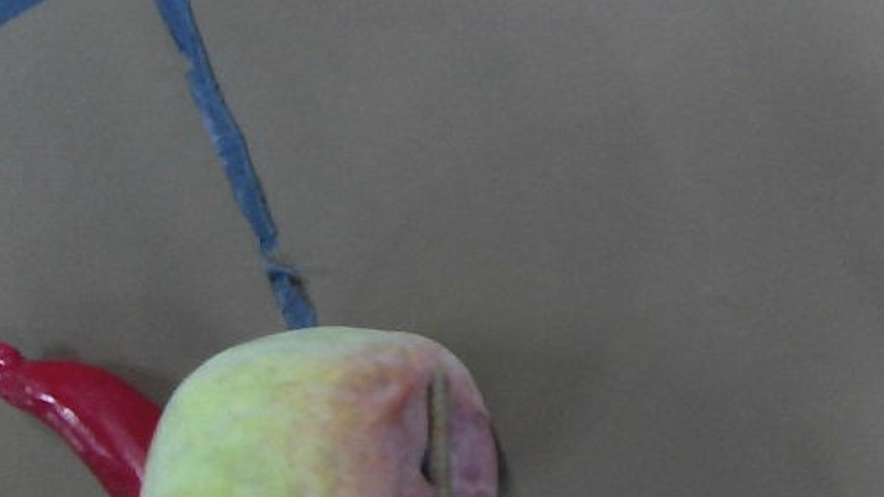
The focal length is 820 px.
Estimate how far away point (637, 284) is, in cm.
21.3
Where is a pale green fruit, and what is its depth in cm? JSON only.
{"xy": [300, 453], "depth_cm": 15.4}
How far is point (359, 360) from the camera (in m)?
0.170
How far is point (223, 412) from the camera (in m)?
0.161
